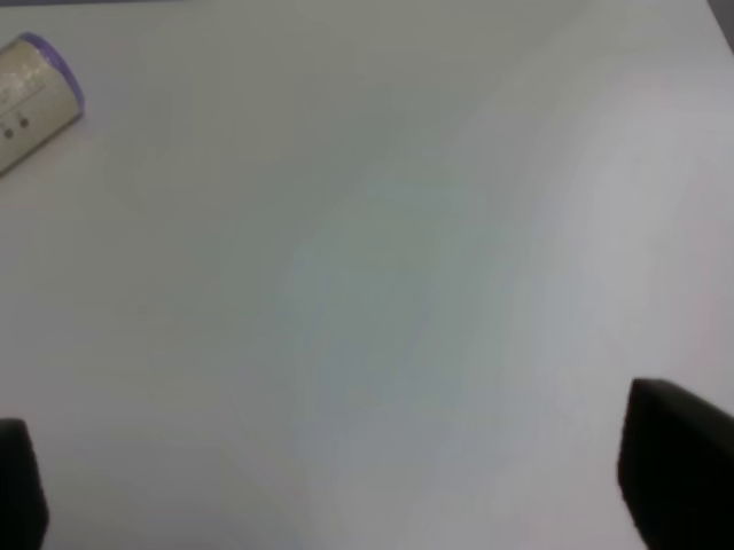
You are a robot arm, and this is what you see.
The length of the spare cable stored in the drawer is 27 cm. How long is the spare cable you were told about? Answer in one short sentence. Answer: The spare cable is 27 cm long.
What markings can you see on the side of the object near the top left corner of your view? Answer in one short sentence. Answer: It has a few small dark dots on its side.
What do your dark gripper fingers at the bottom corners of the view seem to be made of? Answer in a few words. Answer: Black plastic or rubber
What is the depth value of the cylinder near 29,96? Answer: Relative to the camera, the cylinder near 29,96 sits at a depth of 0.461 metres.
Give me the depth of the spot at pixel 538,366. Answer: As far as I can tell, the spot at pixel 538,366 is 0.410 metres from the camera.
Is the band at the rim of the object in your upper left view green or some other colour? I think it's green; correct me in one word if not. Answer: Purple
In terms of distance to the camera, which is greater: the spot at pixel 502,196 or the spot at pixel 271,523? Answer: Comparing the spot at pixel 271,523 and the spot at pixel 502,196, the more distant object is the spot at pixel 502,196.
